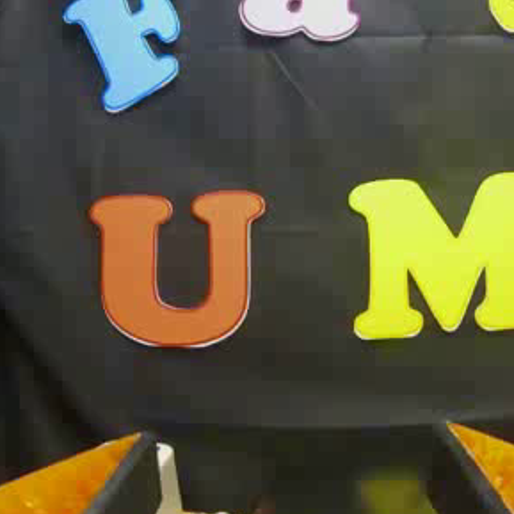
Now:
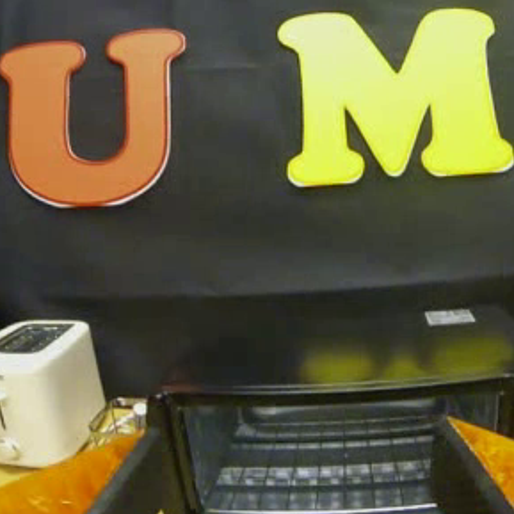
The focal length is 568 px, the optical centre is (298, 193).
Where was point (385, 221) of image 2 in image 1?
[440, 368]
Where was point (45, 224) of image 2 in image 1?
[136, 359]
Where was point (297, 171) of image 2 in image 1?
[363, 326]
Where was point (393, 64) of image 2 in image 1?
[453, 229]
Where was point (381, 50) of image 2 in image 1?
[442, 215]
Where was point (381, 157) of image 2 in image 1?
[438, 314]
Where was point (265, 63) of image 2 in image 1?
[337, 226]
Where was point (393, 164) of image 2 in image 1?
[449, 320]
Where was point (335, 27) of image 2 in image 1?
[400, 193]
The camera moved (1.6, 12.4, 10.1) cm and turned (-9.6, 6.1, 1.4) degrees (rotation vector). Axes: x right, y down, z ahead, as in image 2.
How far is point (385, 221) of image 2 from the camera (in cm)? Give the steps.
Match in image 1: (440, 368)
Lens distortion: too large to triangulate
Depth by eye ≈ 83.7 cm
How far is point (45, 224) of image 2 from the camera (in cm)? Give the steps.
Match in image 1: (136, 359)
Lens distortion: too large to triangulate
Depth by eye ≈ 82.8 cm
